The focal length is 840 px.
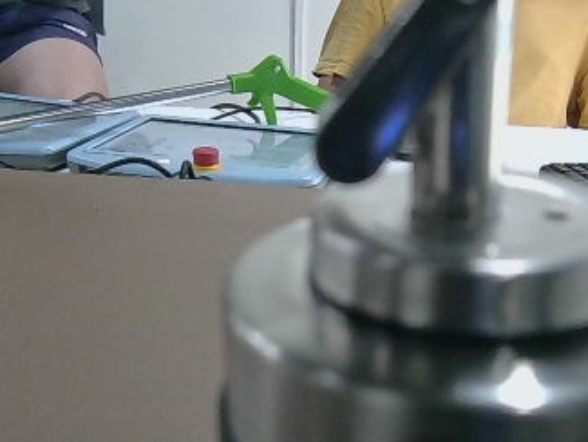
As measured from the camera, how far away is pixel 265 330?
24.6 centimetres

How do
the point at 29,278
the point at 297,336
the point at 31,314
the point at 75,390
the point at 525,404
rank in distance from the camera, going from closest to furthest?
1. the point at 525,404
2. the point at 297,336
3. the point at 75,390
4. the point at 31,314
5. the point at 29,278

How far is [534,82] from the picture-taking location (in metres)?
1.443

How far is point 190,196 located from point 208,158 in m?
0.297

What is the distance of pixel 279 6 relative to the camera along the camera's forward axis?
7.952ft

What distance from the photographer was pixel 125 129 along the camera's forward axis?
1.072 meters

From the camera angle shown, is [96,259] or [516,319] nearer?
[516,319]

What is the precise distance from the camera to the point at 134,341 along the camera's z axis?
414mm

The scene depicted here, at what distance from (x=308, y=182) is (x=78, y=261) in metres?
0.428

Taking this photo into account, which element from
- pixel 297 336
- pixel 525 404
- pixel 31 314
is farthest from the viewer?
pixel 31 314

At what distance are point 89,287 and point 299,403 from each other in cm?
27.1

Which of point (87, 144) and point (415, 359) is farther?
point (87, 144)

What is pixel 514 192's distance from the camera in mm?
269

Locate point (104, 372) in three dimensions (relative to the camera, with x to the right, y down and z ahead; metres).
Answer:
(-0.086, 0.069, 0.386)

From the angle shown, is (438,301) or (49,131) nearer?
(438,301)

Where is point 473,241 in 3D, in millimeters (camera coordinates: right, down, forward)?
(50, 6, 231)

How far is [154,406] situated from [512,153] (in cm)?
87.5

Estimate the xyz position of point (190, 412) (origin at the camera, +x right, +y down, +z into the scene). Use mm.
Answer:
(-44, 81, 356)

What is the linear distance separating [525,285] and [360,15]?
135.8 cm

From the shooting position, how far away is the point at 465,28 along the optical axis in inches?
7.50

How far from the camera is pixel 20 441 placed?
0.335 m

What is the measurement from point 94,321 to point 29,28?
123.0cm

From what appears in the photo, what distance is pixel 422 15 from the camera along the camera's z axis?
0.626 feet
